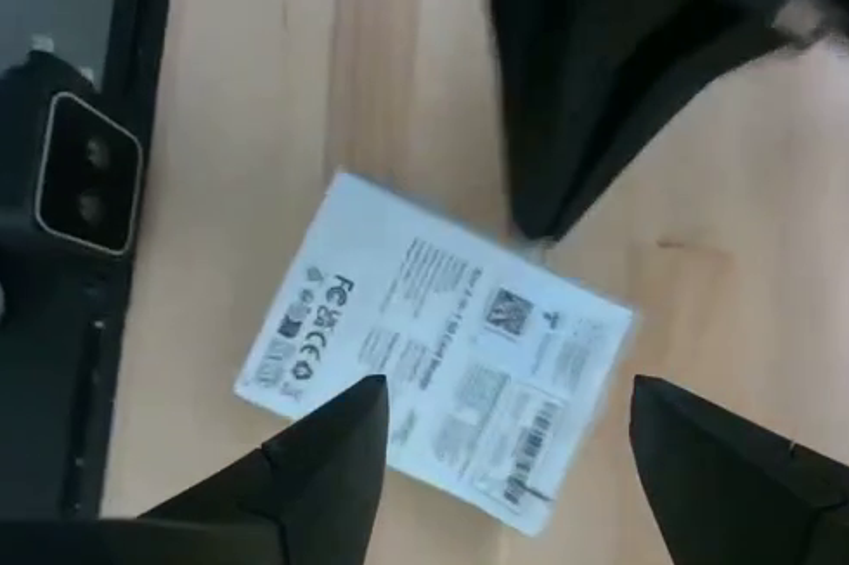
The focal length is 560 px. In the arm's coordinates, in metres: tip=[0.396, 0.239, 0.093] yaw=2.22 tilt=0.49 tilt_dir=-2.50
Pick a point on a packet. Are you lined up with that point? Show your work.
Packet: at (434, 352)
Going straight down, the gripper lands at: (498, 401)
Error right in the picture: about -0.021 m
Error up in the picture: about 0.015 m
Picture right, in the arm's axes = (cos(yaw), sin(yaw)) = (cos(2.22), sin(2.22)) = (-0.605, 0.797)
Picture up, in the arm's axes = (-sin(yaw), cos(yaw)) = (-0.797, -0.605)
Move = error right * picture right + error up * picture up = -0.021 * (-0.605, 0.797) + 0.015 * (-0.797, -0.605) = (0.001, -0.026) m
Goal = tip + move = (0.396, 0.239) + (0.001, -0.026) = (0.397, 0.213) m
Distance to move = sqrt(0.001^2 + (-0.026)^2) = 0.026 m
Lined up (within 0.02 m)? 0.026 >= 0.02, so no
